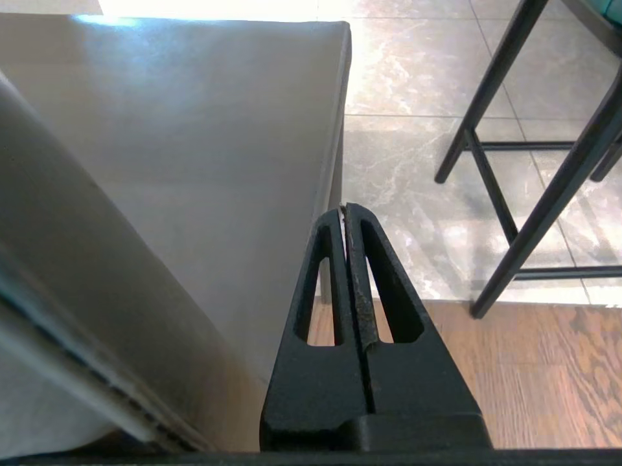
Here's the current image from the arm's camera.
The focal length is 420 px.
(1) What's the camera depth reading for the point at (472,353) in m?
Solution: 0.814
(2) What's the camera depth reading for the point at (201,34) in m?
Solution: 0.435
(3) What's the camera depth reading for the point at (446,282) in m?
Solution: 0.909
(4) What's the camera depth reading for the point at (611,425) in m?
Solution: 0.730
